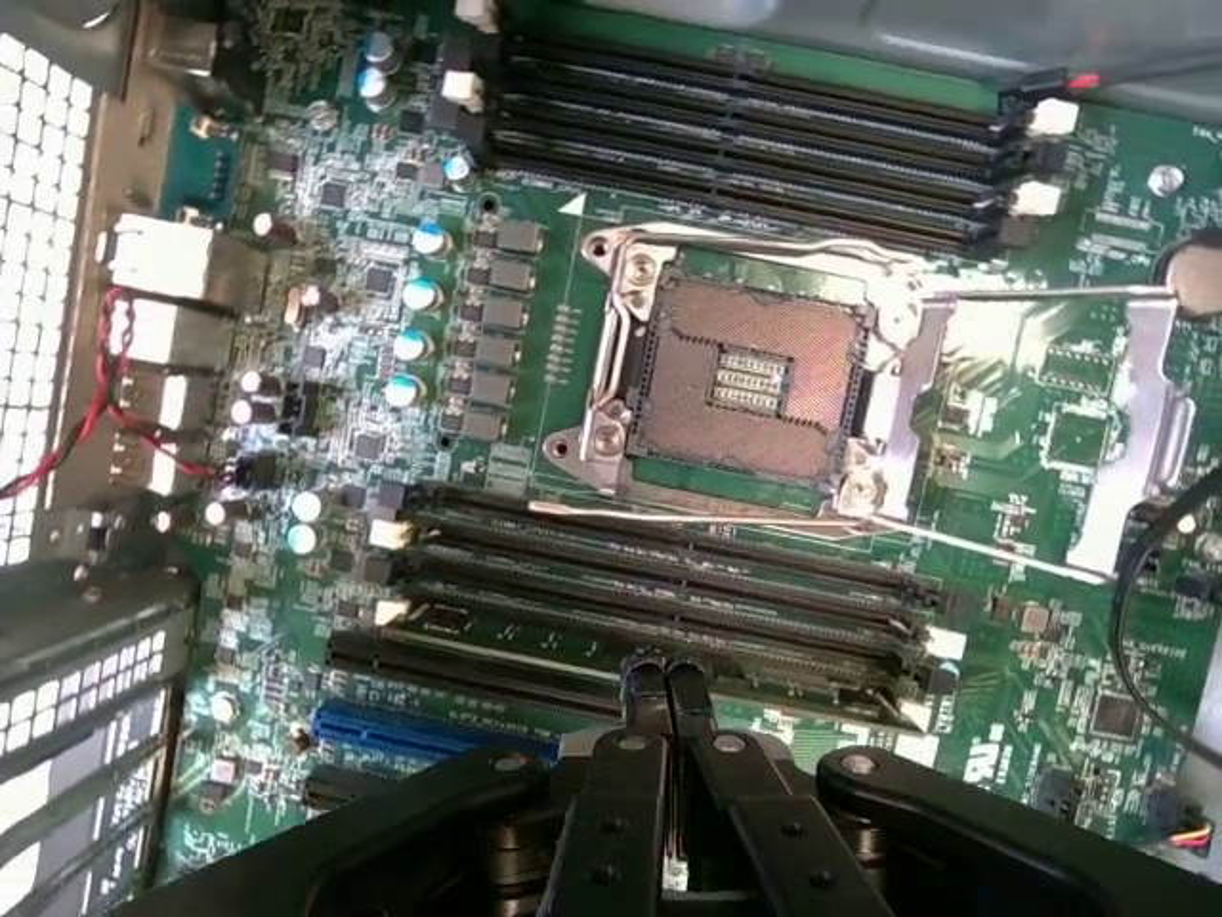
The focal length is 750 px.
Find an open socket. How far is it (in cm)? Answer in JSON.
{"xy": [745, 373], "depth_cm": 20.6}
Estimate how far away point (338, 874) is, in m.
0.077
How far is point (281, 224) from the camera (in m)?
0.200
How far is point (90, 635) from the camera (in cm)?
17.5
